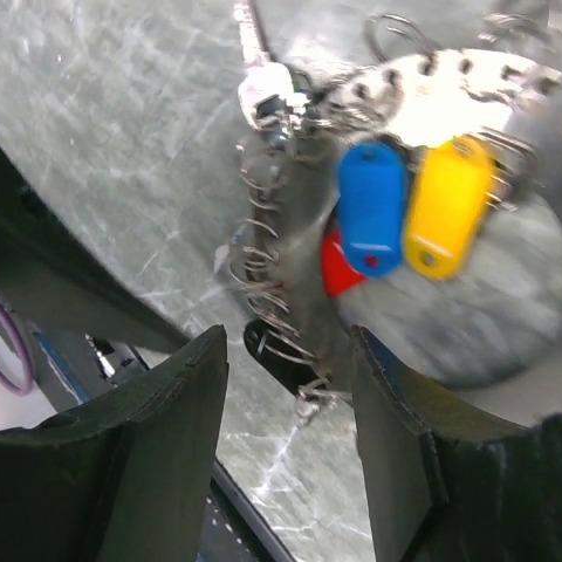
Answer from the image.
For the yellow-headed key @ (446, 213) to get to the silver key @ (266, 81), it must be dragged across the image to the left.
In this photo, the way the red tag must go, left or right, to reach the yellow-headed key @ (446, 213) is right.
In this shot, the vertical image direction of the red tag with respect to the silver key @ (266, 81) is down.
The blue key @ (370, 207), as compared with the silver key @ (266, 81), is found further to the right in the image.
